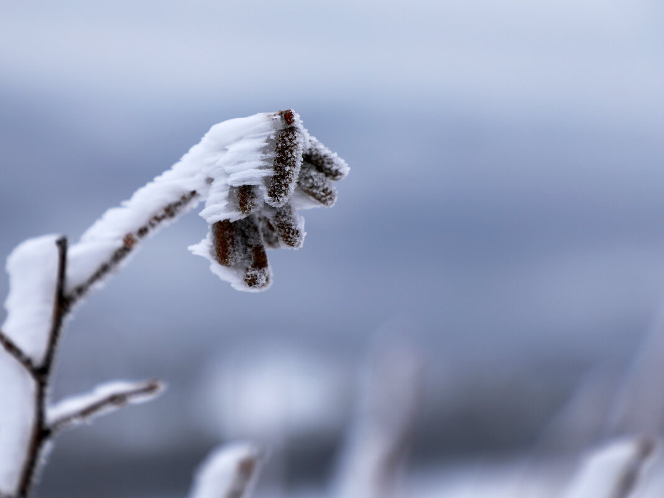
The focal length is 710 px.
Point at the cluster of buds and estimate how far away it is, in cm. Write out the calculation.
Pixel: (270, 205)
Endpoints: (219, 274), (316, 138)
Size in pixels = √((316 - 219)² + (274 - 138)²) = 167 px
Physical size ≈ 3.9 cm
Distance = focal length · physical size / size in pixels = 710 · 3.9 / 167 = 16.6 cm
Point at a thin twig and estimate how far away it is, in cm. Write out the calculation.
Pixel: (130, 245)
Endpoints: (66, 301), (194, 189)
Size in pixels = √((194 - 66)² + (301 - 189)²) = 170 px
Physical size ≈ 4.0 cm
Distance = focal length · physical size / size in pixels = 710 · 4.0 / 170 = 16.7 cm
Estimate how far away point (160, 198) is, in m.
0.17
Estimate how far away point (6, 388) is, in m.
0.17
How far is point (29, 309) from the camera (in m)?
0.17
